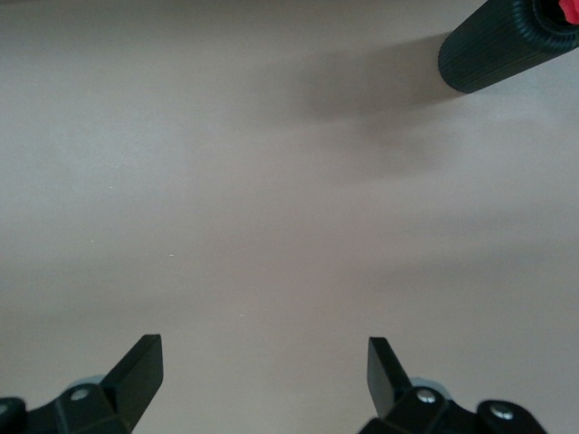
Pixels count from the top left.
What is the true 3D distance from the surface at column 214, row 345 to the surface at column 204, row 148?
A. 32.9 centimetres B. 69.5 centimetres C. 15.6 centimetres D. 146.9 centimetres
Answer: A.
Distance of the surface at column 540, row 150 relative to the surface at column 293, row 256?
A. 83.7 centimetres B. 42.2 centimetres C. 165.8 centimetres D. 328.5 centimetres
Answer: B.
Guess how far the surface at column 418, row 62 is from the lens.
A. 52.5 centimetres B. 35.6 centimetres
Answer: A.
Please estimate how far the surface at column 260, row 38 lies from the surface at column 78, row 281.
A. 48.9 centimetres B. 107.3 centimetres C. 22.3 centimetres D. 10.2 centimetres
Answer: A.
